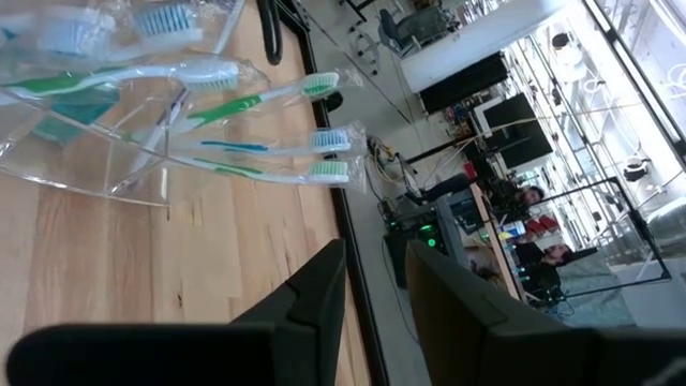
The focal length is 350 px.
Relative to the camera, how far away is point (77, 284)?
0.759 ft

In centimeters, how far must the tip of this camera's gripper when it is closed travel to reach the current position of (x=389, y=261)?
276.4

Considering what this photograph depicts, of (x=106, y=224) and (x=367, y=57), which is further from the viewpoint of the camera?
(x=367, y=57)

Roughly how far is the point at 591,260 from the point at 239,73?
3805mm

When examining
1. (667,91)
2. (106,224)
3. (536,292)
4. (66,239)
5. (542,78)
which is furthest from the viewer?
(542,78)

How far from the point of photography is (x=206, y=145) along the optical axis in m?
0.294

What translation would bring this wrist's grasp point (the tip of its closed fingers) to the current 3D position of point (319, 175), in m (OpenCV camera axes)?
(-0.027, -0.032, 0.139)

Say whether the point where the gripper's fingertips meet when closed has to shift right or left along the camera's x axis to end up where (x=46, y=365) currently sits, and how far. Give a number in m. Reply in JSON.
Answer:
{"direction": "left", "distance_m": 0.042}

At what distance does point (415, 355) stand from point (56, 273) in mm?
2687

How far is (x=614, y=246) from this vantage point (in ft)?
10.603

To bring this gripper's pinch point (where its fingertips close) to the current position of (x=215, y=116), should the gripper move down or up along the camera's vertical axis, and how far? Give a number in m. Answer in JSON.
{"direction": "up", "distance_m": 0.081}

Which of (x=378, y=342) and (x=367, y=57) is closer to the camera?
(x=378, y=342)

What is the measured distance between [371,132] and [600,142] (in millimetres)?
2434

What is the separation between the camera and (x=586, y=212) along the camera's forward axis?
331.9cm

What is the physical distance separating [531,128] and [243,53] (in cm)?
306.4

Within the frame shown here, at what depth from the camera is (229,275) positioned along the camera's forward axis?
1.135 ft

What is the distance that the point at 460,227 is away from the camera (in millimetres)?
2744

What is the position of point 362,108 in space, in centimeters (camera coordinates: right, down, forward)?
(20.3, -89.3, 364.9)

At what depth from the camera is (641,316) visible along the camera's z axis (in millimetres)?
3153

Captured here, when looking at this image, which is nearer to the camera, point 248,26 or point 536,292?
point 248,26

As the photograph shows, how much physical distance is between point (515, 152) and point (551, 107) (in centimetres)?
143.4

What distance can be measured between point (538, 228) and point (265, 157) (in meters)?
3.303

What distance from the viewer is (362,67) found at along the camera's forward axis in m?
4.332

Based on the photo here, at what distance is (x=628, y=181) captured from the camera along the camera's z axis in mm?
3480

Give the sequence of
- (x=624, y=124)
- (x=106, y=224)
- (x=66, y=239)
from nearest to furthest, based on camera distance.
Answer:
(x=66, y=239) → (x=106, y=224) → (x=624, y=124)

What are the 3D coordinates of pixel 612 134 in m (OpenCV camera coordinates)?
(2.798, -0.619, 3.586)

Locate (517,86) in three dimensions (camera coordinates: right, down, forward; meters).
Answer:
(2.109, -1.309, 4.203)
